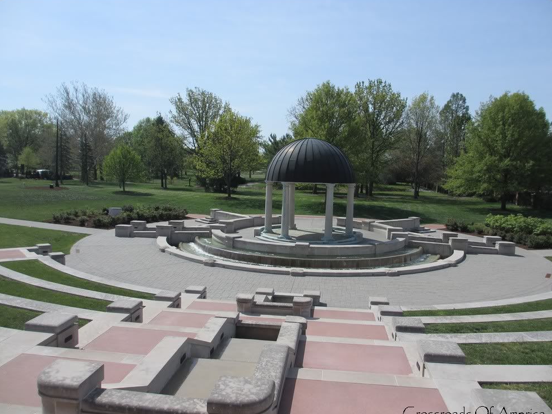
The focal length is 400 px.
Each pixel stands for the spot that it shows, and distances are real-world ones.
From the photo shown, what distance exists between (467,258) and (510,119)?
2696 centimetres

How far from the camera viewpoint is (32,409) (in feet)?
17.8

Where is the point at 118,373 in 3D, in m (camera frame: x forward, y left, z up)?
(6.35, 2.50, -2.65)

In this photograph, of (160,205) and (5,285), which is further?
(160,205)

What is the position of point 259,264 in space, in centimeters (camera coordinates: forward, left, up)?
(1928, 80, -277)

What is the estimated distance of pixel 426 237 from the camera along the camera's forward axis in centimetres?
2462

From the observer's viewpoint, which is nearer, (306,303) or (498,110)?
(306,303)

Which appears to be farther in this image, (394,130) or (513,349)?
(394,130)

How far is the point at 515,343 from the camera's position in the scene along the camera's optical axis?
28.2ft

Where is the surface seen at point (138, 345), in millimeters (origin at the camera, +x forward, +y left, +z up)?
(7778, 2664, -2686)

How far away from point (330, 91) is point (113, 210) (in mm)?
25232

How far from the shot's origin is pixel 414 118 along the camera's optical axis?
195 ft

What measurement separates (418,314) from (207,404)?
888 cm

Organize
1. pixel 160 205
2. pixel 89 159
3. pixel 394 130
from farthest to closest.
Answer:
1. pixel 89 159
2. pixel 394 130
3. pixel 160 205

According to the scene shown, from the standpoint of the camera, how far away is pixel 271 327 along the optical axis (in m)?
9.57

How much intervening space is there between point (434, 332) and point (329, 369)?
3948 mm

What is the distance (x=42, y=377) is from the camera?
4969 millimetres

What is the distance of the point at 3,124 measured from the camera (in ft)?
238

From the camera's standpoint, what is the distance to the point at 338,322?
1047cm

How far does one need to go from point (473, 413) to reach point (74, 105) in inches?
2967

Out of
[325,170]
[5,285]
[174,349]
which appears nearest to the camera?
[174,349]

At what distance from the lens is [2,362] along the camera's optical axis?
6586 millimetres

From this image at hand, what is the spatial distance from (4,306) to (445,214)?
4038 cm
